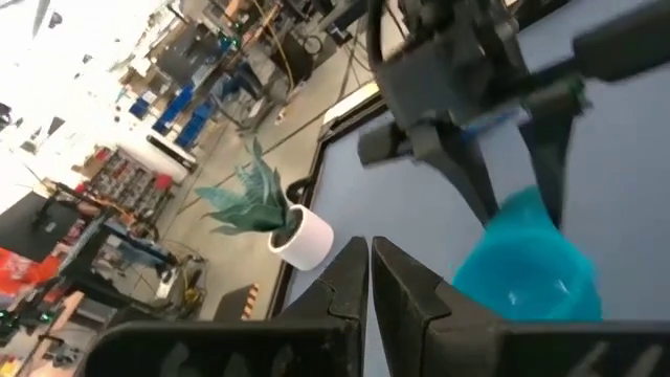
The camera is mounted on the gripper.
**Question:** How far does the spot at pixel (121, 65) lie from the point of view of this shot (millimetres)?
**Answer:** 4665 millimetres

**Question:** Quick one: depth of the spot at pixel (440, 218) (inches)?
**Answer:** 18.5 inches

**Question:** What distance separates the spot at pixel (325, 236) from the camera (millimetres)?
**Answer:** 603 millimetres

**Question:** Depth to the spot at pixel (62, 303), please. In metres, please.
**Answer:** 2.575 metres

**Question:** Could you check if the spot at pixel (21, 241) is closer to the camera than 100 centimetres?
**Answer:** No

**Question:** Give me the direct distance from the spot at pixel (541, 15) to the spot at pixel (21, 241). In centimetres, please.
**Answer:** 343.6 centimetres

